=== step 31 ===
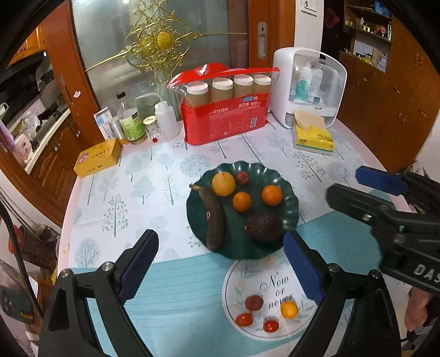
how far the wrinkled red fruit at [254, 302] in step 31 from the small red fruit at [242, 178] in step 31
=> 0.27 m
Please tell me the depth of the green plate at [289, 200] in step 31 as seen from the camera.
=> 0.36 m
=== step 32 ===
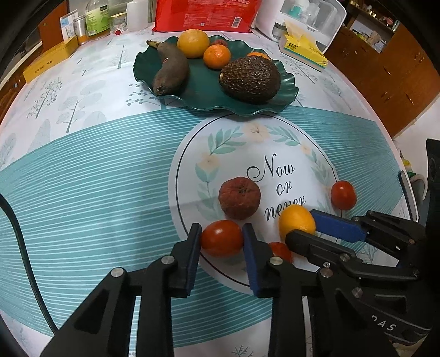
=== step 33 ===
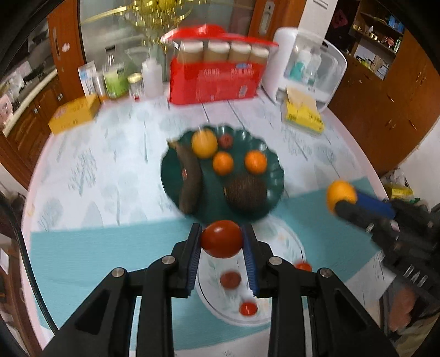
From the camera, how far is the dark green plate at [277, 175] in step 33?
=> 0.33 m
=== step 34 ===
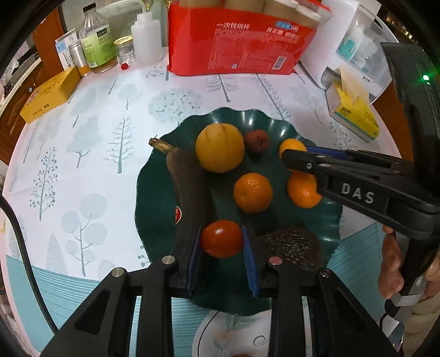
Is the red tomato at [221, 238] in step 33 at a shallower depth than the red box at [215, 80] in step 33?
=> Yes
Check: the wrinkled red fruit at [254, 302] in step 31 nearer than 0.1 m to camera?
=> No
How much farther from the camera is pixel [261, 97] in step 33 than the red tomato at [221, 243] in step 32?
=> 0.43 m
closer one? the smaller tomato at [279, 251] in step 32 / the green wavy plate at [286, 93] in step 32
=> The smaller tomato
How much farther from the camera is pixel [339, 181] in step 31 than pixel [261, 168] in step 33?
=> 0.08 m
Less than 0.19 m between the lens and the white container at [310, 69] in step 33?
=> No
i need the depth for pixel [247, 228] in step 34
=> 0.11 m
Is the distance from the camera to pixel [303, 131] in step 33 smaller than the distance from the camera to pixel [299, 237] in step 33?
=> No
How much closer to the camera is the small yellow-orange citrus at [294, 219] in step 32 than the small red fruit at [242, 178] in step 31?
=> 0.27 m
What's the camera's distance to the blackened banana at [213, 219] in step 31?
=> 0.32 m
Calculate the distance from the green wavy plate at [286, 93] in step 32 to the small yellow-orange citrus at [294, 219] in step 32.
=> 0.18 m
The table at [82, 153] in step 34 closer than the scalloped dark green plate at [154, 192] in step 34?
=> No
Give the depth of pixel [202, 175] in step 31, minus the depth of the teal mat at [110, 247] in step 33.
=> 0.17 m
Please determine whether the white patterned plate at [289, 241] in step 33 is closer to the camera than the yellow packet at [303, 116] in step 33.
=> Yes
